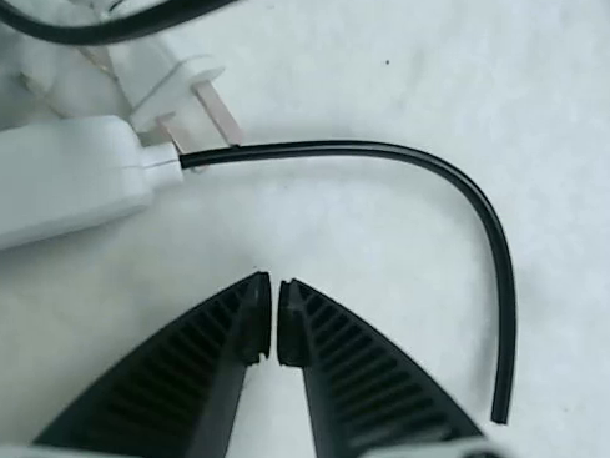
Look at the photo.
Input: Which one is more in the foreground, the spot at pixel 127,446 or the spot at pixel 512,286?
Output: the spot at pixel 127,446
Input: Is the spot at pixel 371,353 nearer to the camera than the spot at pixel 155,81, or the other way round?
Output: the spot at pixel 371,353
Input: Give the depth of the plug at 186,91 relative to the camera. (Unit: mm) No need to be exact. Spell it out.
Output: one hundred twenty-seven millimetres
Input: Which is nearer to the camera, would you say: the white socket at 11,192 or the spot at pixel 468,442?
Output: the spot at pixel 468,442
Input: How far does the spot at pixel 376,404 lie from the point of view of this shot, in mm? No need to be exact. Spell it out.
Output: ninety-two millimetres
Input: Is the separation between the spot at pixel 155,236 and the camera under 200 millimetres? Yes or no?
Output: yes
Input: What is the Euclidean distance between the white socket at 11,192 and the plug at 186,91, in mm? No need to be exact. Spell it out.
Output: forty-three millimetres
